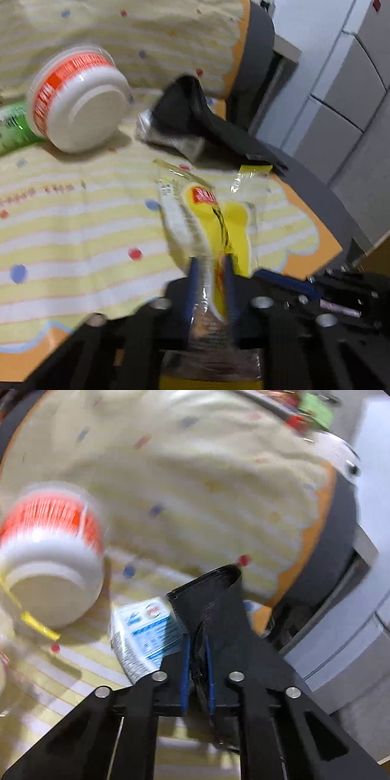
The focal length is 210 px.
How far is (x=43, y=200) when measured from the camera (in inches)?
6.37

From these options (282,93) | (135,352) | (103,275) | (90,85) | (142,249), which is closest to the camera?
(135,352)

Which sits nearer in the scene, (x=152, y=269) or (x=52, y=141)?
(x=152, y=269)

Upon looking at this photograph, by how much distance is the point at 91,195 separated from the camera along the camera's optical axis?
18.5 centimetres

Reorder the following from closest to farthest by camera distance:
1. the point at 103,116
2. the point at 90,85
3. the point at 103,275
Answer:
the point at 103,275 → the point at 90,85 → the point at 103,116

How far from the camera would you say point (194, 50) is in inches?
12.80

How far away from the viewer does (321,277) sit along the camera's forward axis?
146 millimetres

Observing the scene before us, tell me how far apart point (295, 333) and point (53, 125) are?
25.6 centimetres

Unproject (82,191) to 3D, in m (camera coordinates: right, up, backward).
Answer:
(-0.111, 0.005, -0.185)

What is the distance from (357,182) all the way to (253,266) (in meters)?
1.078

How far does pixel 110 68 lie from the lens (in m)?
0.198

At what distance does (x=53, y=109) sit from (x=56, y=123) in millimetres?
16

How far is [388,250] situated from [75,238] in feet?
3.811

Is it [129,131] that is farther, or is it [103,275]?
[129,131]

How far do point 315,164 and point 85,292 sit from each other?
0.867m

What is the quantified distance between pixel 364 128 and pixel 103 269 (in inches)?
43.90

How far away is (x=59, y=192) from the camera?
6.90 inches

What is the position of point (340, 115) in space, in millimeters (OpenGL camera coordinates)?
(508, 299, -579)

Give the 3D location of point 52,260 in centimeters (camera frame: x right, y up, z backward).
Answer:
(-10.7, -4.5, -12.5)

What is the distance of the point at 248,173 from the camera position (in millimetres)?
321

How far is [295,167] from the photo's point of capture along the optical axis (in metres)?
0.393

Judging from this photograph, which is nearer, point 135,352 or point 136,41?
point 135,352

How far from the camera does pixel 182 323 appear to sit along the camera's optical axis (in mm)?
67
